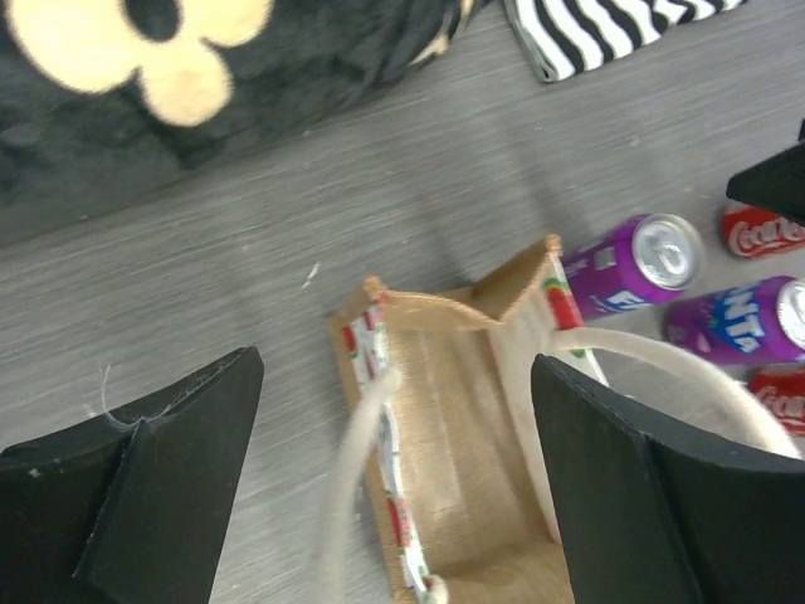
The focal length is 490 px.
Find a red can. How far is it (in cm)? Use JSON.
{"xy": [756, 233], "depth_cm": 44.2}
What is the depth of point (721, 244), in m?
0.48
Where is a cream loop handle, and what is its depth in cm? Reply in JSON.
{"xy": [767, 433], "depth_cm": 15.7}
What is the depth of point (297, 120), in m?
0.32
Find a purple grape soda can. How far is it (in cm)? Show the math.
Pixel: (644, 263)
Edge pixels: (625, 222), (646, 306)
Apparent size = sqrt((646 - 625)^2 + (306 - 222)^2) = 87 px
Real size ≈ 6.1 cm
Distance from the camera = focal length * real size / apparent size = 490 * 6.1 / 87 = 34.4 cm
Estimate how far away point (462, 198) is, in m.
0.43
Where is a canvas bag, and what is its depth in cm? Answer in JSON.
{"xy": [437, 364], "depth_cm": 40.0}
